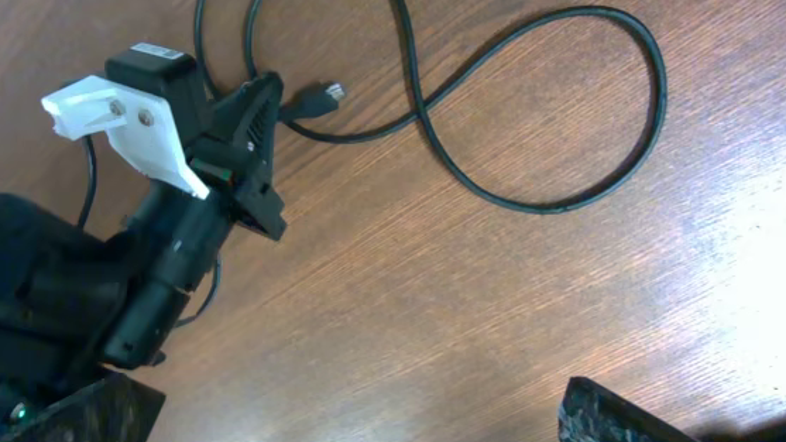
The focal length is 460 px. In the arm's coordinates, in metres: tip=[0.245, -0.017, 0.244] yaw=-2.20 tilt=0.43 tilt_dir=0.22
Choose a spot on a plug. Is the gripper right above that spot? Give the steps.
Plug: at (316, 100)
Going straight down, the gripper lands at: (465, 239)
Offset right in the image ≈ -0.108 m
Offset up in the image ≈ 0.099 m
Image right, in the arm's axes = (cos(yaw), sin(yaw)) = (cos(-2.20), sin(-2.20)) = (-0.589, -0.808)
Image up, in the arm's axes = (-sin(yaw), cos(yaw)) = (0.808, -0.589)
Move = offset right × image right + offset up × image up = -0.108 × (-0.589, -0.808) + 0.099 × (0.808, -0.589) = (0.144, 0.029) m
Target = tip + move = (0.245, -0.017) + (0.144, 0.029) = (0.389, 0.012) m
Distance to move = √(0.144² + 0.029²) = 0.147 m
Lined up (within 0.02 m)? 0.147 ≥ 0.02, so no
